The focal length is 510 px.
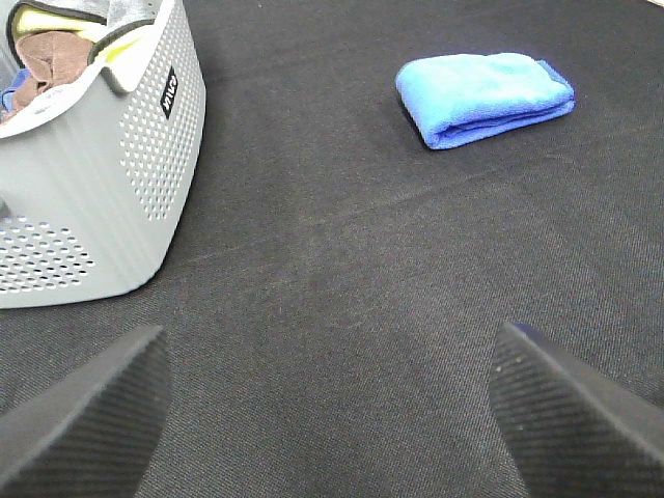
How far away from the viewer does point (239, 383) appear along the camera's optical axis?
0.386 metres

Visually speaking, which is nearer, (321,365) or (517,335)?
(517,335)

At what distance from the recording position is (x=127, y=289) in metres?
0.438

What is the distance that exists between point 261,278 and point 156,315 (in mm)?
93

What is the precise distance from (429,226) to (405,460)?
0.207 m

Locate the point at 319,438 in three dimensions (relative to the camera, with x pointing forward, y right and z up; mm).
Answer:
(355, -8, -146)

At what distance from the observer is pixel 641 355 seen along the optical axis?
0.377 metres

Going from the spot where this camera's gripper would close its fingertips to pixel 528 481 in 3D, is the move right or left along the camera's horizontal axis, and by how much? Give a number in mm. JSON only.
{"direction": "right", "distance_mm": 40}

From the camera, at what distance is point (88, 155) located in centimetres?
34.6

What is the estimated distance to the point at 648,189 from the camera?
1.584ft

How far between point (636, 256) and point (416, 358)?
21.0 centimetres

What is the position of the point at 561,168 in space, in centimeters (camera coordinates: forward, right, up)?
(50.9, 22.8, 5.7)

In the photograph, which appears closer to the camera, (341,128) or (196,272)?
(196,272)

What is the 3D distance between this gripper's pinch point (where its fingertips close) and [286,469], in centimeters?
25.9

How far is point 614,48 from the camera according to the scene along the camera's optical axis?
638 millimetres

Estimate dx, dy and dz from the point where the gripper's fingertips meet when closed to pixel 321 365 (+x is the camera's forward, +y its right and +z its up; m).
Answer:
(0.269, -0.007, -0.074)

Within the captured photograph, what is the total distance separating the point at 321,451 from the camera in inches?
13.73

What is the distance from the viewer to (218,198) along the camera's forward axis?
0.518 m

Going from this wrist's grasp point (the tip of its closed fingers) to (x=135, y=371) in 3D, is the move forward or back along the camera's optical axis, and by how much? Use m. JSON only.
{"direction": "back", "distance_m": 0.020}

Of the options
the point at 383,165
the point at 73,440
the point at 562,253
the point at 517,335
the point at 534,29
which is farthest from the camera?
the point at 534,29

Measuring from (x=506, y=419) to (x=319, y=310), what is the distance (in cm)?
31.4

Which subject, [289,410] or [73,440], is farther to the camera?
[289,410]

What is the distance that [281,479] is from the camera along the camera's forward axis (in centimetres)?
33.9

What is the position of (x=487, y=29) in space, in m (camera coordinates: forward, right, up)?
(0.690, 0.210, 0.263)

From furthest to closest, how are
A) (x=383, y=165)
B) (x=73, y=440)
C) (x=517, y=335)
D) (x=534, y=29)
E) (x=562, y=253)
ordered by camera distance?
(x=534, y=29) > (x=383, y=165) > (x=562, y=253) > (x=517, y=335) > (x=73, y=440)

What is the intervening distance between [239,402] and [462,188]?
0.286 metres

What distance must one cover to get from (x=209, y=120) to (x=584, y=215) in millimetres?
414
